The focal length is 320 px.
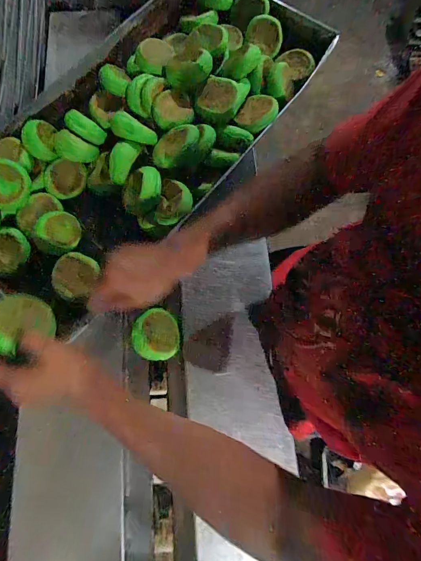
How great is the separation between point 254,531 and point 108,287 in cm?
37.7

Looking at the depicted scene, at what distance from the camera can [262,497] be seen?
382mm

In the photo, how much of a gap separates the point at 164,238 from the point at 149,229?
32mm

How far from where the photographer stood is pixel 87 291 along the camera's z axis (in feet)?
1.789

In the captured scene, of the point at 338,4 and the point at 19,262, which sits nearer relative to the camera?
the point at 19,262

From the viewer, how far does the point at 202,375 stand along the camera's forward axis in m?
0.579

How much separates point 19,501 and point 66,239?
62.0 cm

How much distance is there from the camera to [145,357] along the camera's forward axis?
1.851 feet

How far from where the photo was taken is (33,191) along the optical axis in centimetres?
53.4

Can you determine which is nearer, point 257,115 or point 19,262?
point 19,262

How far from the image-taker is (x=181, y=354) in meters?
0.579

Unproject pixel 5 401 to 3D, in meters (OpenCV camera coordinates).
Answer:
(-0.455, 0.265, 0.704)

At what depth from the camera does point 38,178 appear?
534 mm

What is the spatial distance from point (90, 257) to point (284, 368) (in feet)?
1.244

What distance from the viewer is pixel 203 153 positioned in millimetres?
545

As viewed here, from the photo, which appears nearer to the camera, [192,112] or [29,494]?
[192,112]

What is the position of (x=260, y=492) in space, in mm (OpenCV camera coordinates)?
(51, 222, 384)

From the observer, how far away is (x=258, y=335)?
23.17 inches

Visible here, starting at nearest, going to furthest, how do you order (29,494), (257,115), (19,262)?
(19,262), (257,115), (29,494)

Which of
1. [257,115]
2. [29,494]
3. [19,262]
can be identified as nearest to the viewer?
[19,262]

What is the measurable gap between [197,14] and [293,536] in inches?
34.78

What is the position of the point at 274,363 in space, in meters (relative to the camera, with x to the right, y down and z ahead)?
(0.104, 0.133, 0.570)

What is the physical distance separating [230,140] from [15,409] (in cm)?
74.4
